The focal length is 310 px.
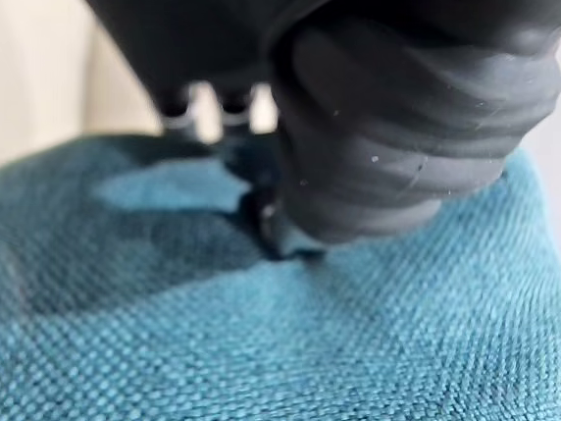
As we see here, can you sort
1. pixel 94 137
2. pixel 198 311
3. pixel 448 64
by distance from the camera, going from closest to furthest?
pixel 448 64, pixel 198 311, pixel 94 137

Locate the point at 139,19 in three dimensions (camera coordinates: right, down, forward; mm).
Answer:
(-34, -46, 76)

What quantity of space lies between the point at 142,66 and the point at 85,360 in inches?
3.06

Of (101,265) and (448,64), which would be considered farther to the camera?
(101,265)

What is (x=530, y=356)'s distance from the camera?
0.078 m

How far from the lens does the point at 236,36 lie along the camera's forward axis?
0.253 feet

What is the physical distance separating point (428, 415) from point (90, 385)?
7.6cm

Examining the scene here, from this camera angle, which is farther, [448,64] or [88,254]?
[88,254]

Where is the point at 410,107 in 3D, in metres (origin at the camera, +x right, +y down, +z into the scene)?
(0.023, -0.018, 0.057)

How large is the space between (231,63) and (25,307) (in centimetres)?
8.1

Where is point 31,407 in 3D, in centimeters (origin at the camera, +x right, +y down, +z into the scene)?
(-5.2, 4.1, 6.1)

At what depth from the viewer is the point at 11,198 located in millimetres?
88

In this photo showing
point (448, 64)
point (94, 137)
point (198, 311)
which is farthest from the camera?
point (94, 137)

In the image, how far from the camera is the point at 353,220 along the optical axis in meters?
0.070

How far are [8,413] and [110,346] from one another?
2.2cm

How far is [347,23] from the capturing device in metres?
0.057

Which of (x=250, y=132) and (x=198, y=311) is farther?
(x=250, y=132)

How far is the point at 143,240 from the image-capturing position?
0.085m

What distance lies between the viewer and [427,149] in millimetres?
63

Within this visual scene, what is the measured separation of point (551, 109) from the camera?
6.4cm

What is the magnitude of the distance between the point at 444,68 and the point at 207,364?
0.251 feet

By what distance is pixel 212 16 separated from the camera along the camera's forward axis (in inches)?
2.88
